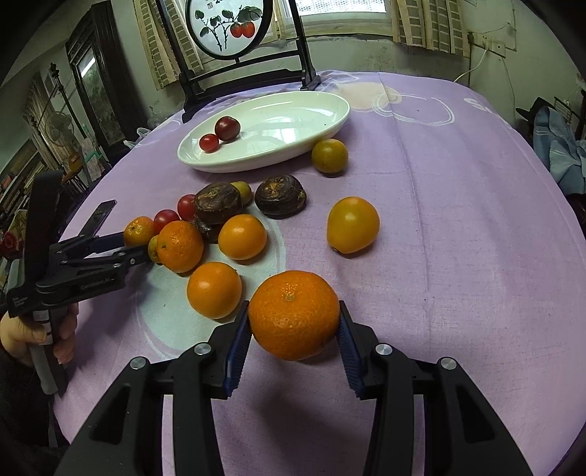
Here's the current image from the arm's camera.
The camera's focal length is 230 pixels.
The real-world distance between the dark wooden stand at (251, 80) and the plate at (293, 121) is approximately 28.5 centimeters.
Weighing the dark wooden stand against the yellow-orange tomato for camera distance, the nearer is the yellow-orange tomato.
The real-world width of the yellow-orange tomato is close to 3.7 centimeters.
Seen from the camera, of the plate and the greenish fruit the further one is the plate.
